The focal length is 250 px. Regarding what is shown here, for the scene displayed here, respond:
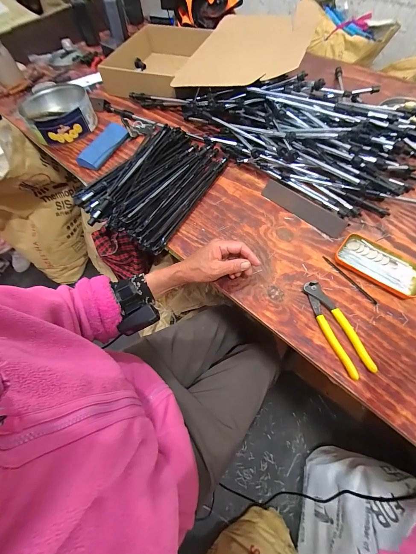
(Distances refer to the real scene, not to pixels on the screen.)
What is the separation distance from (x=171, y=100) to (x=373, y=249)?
0.721 m

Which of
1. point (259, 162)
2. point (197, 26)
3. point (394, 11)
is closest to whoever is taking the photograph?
point (259, 162)

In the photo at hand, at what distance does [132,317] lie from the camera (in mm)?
435

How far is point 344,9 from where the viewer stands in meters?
1.368

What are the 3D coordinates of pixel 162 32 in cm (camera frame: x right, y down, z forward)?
(-18.2, -98.0, 100.3)

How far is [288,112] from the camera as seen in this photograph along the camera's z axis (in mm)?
645

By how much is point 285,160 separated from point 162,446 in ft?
2.092

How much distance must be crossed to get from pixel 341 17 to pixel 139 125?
5.028 feet

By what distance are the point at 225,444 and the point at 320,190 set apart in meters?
0.601

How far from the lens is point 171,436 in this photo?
0.423 m

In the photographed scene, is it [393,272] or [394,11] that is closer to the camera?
[393,272]

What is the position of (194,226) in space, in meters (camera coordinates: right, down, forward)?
(-0.031, -0.114, 0.562)

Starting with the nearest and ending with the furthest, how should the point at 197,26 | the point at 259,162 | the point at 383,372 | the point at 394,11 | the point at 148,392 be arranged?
the point at 383,372 < the point at 148,392 < the point at 259,162 < the point at 197,26 < the point at 394,11

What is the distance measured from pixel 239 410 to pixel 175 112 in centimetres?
87.4

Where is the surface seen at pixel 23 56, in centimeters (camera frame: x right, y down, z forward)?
(-85.4, -102.2, 116.1)

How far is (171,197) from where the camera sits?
0.580m

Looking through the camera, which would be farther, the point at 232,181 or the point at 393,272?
the point at 232,181

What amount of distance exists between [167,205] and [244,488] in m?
1.063

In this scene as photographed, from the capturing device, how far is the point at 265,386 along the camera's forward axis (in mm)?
615

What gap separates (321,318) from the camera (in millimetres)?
428

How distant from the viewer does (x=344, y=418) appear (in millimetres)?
1009

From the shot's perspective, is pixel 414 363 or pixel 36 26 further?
pixel 36 26

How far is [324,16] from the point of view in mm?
1278
